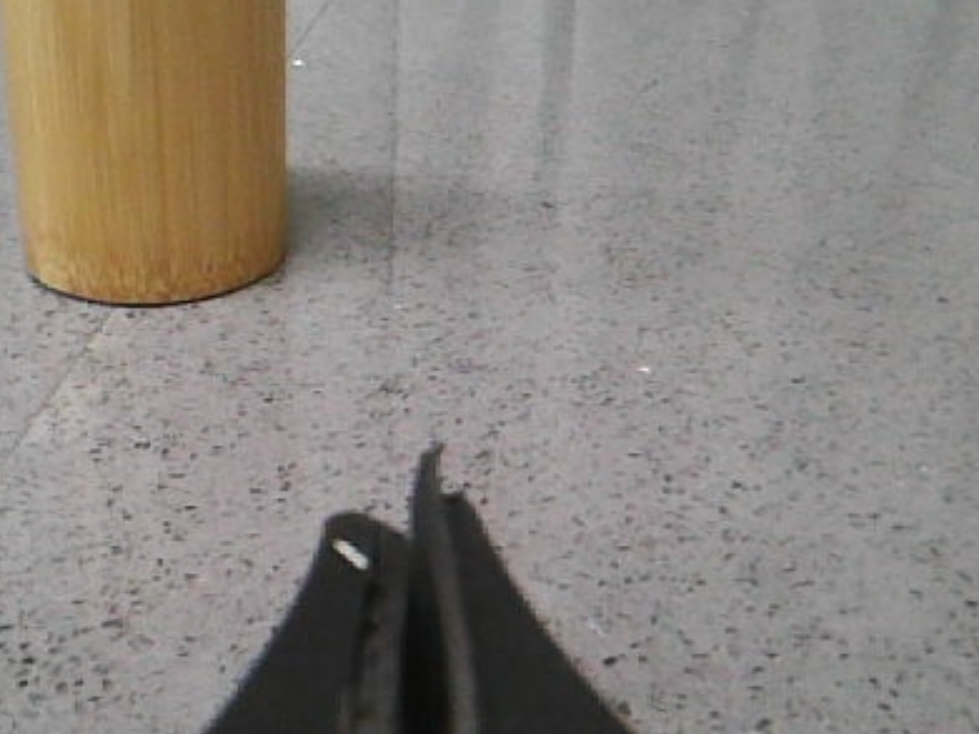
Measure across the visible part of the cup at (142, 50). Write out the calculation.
True size: about 7.5 cm
Edges: (3, 50), (281, 50)
Apparent size = 281 - 3 = 278 px
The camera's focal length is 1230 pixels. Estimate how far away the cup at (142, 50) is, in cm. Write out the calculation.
Depth = focal length * true size / apparent size = 1230 * 7.5 / 278 = 33.2 cm
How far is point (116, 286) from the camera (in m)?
0.348
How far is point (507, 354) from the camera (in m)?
0.329
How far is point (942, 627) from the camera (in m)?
0.235
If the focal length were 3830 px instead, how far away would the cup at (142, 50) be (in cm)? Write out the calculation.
Depth = focal length * true size / apparent size = 3830 * 7.5 / 278 = 103.3 cm
